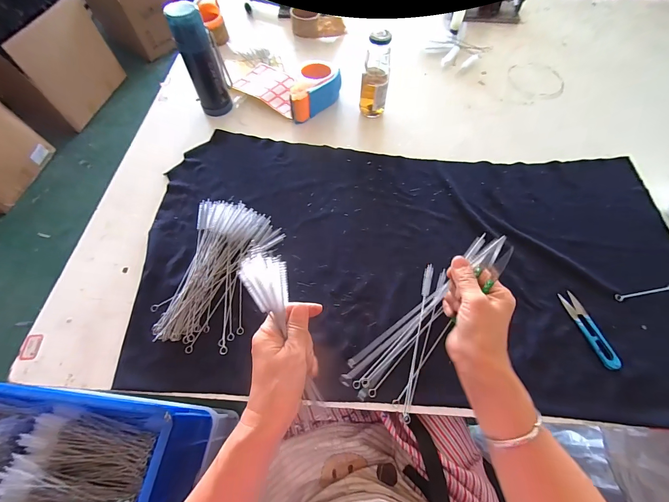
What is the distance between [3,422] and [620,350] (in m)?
1.137

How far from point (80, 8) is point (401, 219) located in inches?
80.36

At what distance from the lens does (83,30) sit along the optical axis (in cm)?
153.4

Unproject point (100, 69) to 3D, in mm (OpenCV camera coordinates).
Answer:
(-1277, -989, 1649)

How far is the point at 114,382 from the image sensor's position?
427 millimetres

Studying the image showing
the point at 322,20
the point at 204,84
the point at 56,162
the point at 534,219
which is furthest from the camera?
the point at 56,162

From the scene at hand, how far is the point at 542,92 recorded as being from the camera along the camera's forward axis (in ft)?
2.568

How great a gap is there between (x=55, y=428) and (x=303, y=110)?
2.719 feet

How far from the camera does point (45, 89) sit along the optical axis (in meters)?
1.463

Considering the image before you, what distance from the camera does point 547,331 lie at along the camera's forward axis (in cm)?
46.3

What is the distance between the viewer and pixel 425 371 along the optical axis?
1.591 ft

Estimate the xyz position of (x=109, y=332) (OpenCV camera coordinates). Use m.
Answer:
(-0.348, 0.126, 0.467)

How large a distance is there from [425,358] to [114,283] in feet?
1.692

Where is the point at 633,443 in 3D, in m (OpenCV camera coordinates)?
(0.562, 0.361, 0.568)

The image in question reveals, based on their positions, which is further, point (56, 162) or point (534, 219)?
point (56, 162)

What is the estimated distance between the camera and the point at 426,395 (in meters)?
0.468

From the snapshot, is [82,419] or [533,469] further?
[82,419]

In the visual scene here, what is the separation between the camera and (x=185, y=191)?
0.599 meters

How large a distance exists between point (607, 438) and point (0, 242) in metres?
2.167

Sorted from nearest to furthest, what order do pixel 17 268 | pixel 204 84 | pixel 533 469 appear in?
pixel 533 469, pixel 204 84, pixel 17 268

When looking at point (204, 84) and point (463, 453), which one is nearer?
point (463, 453)

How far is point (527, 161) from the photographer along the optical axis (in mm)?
639

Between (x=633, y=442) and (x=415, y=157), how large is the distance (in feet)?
2.254
